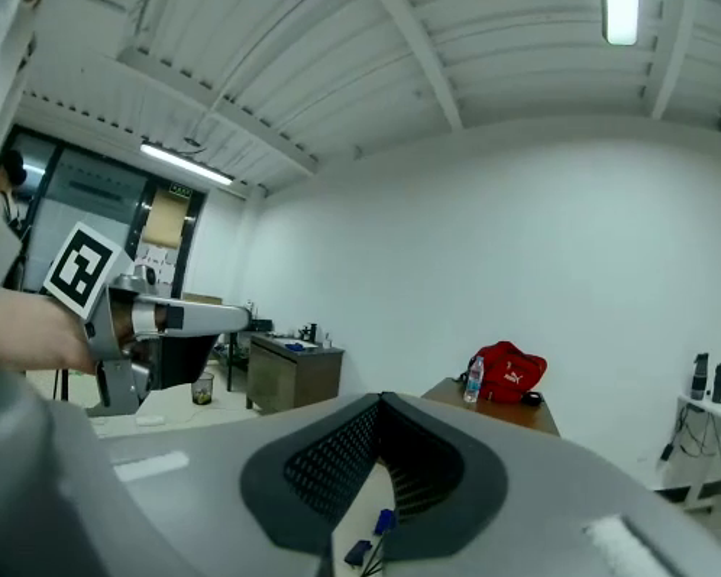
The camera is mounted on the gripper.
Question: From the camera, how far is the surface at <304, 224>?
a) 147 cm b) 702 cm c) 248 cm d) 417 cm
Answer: c

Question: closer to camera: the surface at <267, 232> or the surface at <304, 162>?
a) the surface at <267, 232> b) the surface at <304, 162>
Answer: b

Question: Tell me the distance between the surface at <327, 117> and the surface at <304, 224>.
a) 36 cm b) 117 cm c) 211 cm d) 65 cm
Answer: b

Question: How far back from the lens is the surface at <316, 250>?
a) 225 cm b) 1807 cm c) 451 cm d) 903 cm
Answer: a

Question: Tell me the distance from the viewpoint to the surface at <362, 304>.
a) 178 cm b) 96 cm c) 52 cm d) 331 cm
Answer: a

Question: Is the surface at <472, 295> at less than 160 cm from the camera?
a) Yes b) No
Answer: a

